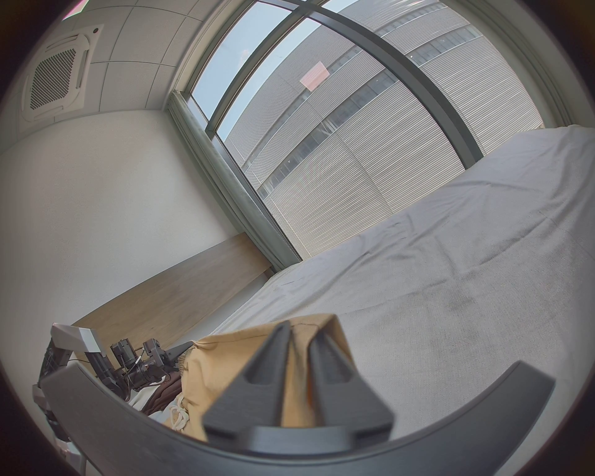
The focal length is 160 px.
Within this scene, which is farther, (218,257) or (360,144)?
(218,257)

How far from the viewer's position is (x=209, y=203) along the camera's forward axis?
4.484 ft

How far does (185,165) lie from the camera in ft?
4.367

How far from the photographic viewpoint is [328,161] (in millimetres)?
996

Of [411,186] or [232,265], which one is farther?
[232,265]

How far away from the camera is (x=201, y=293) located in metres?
0.908

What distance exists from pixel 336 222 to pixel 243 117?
4.031ft

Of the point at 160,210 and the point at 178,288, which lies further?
the point at 160,210

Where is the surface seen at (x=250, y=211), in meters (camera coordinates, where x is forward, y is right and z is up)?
(1.237, -0.359, 0.215)

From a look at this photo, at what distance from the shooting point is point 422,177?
0.741 m

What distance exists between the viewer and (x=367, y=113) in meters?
0.775

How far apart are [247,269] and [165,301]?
2.061 feet

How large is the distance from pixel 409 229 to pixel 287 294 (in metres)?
0.549

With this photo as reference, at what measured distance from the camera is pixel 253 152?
1.264 meters

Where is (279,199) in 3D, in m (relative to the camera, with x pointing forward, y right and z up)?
(1.288, -0.133, 0.317)

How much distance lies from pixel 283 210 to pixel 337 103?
0.878 meters

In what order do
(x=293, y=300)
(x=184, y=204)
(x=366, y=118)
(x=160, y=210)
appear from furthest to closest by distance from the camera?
(x=184, y=204)
(x=160, y=210)
(x=366, y=118)
(x=293, y=300)

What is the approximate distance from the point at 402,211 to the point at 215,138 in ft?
5.746

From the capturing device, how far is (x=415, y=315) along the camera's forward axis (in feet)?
0.645

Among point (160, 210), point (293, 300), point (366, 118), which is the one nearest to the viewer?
point (293, 300)

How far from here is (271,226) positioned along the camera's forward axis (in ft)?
4.136

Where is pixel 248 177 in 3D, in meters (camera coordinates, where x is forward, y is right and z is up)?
(1.379, -0.433, 0.551)

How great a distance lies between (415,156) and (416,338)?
3.219 ft
